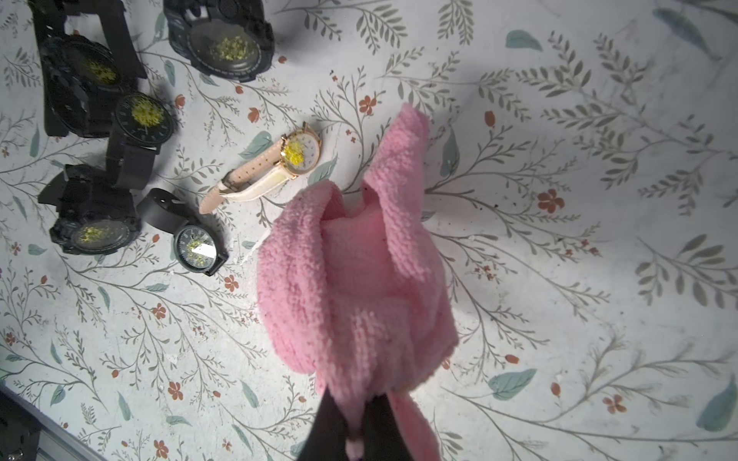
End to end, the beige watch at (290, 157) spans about 11.6 cm.
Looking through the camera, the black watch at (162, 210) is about 21.1 cm away.
